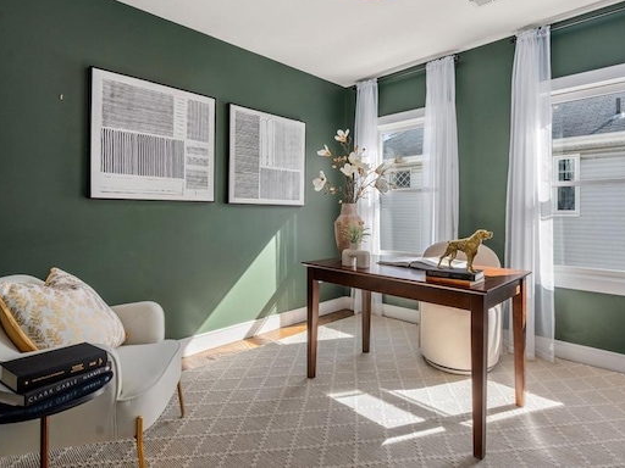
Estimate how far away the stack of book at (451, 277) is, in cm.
185.7
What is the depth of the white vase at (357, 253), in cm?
233.8
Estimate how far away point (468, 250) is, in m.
1.92
